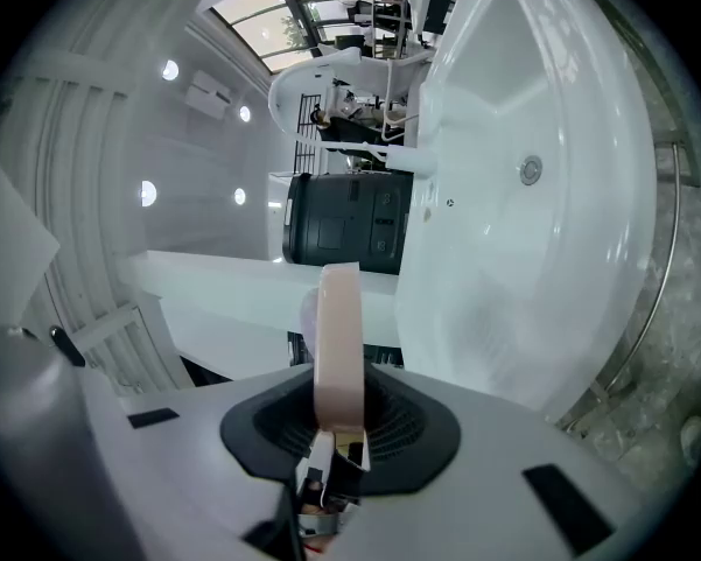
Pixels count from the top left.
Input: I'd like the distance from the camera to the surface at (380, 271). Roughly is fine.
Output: Approximately 33 inches.
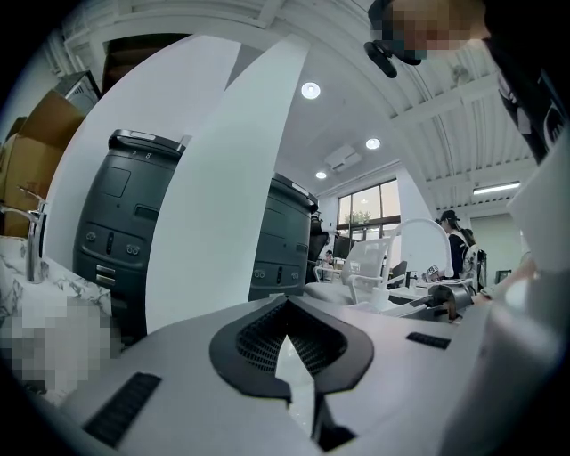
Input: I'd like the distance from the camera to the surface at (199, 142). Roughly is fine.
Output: Approximately 9 inches.
